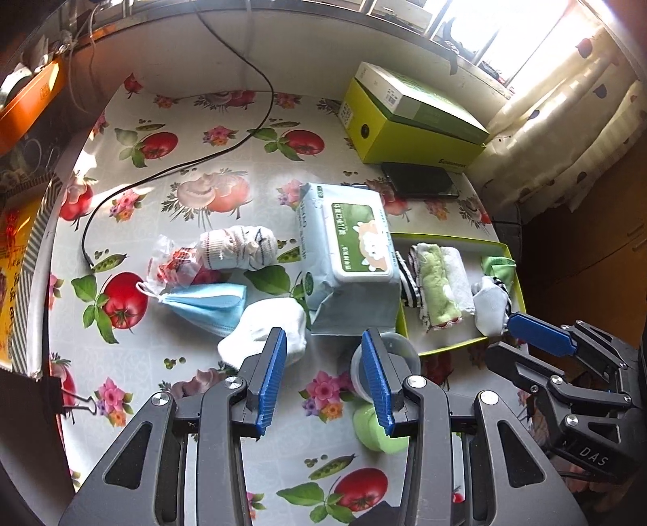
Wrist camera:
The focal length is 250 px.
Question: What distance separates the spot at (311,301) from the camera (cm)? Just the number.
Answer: 25.2

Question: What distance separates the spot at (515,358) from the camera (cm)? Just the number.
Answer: 10.2

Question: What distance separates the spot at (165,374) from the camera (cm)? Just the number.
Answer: 20.8

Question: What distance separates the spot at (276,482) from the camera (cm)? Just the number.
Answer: 19.3

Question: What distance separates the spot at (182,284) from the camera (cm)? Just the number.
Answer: 23.1

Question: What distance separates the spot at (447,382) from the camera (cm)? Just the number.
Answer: 28.4

